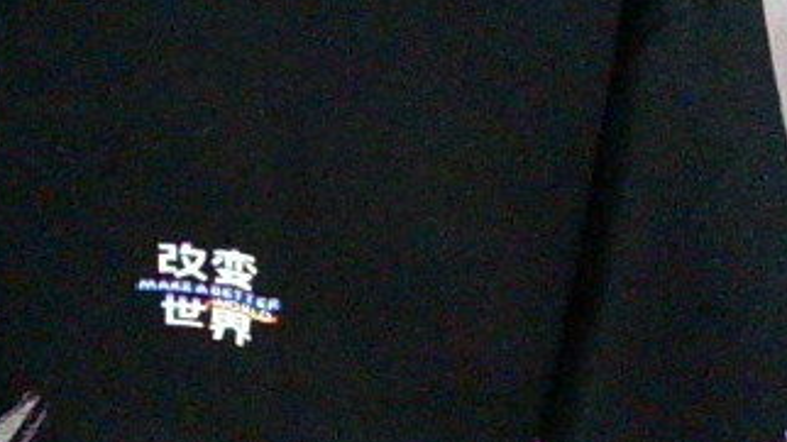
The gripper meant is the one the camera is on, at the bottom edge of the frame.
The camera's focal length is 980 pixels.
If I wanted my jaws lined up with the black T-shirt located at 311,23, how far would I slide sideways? 0.023m left
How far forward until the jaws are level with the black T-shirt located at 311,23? 0.186m
